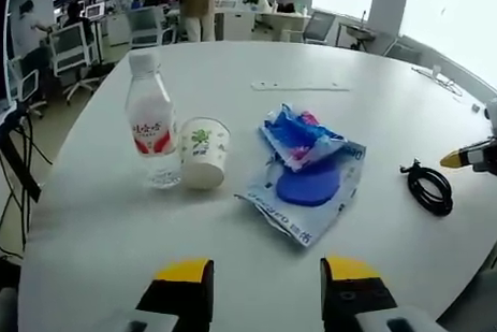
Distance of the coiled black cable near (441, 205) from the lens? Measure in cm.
29 cm
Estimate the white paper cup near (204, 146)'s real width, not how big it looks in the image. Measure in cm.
6 cm
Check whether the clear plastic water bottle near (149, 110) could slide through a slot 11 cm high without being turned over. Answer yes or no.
No
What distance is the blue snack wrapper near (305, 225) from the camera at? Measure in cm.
26 cm
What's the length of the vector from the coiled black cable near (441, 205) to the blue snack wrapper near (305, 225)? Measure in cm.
25 cm
